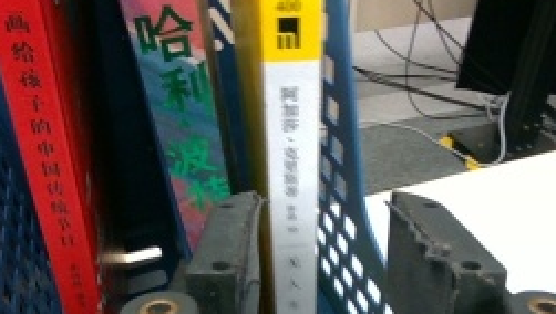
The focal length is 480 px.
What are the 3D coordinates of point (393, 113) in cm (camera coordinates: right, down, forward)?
(43.7, -16.0, 183.4)

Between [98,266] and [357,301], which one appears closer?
[98,266]

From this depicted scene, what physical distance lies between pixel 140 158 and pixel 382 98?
1.71 metres

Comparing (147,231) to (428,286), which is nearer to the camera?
(428,286)

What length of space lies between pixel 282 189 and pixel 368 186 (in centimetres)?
139.1

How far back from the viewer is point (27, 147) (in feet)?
0.38

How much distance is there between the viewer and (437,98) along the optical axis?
6.123ft

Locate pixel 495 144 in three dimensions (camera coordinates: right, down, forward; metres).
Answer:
(0.700, -0.037, 1.542)

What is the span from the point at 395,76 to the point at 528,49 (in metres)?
0.66

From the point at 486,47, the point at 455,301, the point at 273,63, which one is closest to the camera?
the point at 455,301

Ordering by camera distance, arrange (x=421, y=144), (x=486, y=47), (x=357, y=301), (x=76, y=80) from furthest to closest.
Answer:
(x=421, y=144)
(x=486, y=47)
(x=357, y=301)
(x=76, y=80)

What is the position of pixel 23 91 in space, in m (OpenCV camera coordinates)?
(-0.056, -0.014, 0.108)

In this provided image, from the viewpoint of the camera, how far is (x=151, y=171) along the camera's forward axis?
1.095 feet

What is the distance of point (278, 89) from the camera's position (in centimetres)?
11.9

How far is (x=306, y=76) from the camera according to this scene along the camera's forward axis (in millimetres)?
118

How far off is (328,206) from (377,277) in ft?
0.18

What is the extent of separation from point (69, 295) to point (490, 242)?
0.30 metres

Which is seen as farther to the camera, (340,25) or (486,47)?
(486,47)

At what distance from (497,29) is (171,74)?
1.52 m

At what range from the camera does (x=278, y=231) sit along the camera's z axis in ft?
0.45

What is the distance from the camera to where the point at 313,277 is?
0.16m

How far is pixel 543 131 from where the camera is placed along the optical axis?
1533mm

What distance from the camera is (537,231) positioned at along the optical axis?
352 millimetres
